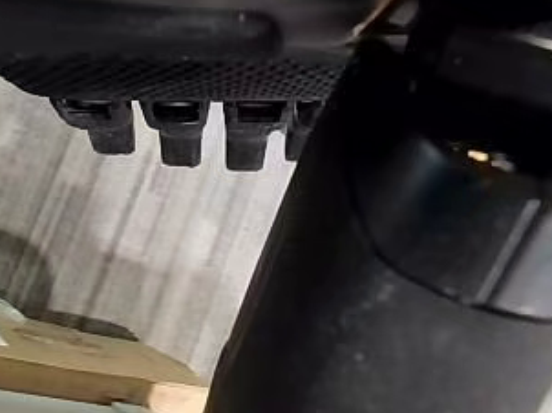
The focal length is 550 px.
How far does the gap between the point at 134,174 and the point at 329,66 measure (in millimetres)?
589

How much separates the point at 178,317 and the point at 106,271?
0.124 m

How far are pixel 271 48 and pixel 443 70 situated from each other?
20 mm

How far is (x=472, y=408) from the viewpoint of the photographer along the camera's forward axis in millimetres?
74

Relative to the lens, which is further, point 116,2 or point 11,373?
point 11,373

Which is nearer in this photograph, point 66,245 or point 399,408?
point 399,408

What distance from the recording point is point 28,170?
56.8 centimetres

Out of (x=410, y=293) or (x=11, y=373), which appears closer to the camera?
(x=410, y=293)

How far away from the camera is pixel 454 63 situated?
0.206 ft

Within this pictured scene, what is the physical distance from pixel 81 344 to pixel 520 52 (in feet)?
1.804

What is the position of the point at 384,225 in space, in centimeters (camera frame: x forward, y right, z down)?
(6.5, 1.2, 0.2)

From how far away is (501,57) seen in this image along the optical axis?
62mm

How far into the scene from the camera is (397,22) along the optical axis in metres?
0.063

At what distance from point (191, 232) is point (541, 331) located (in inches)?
25.82

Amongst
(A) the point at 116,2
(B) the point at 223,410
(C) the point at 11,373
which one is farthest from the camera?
(C) the point at 11,373

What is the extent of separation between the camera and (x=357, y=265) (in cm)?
6.7

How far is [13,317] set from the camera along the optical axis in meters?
0.520

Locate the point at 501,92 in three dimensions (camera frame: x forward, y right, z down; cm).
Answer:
(6.4, 2.5, -1.3)

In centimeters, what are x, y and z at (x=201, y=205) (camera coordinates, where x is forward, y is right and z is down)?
(71.3, -9.5, -0.1)

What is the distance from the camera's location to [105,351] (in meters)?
0.554

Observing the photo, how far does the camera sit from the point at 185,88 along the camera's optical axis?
9.9 centimetres

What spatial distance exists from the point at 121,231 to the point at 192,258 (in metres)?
0.110

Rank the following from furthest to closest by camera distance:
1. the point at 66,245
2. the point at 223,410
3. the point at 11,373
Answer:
the point at 66,245 → the point at 11,373 → the point at 223,410
